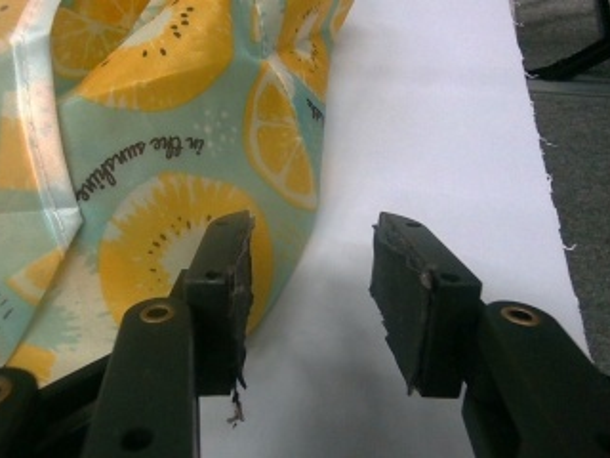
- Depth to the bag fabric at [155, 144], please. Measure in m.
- Roughly 0.101 metres.
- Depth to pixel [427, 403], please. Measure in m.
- Roughly 0.107 metres.
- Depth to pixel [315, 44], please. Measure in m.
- Roughly 0.158 metres.
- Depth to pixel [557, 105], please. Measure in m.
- Roughly 1.084 metres.
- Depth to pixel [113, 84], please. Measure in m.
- Roughly 0.094 metres.
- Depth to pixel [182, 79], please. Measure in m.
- Roughly 0.100 metres.
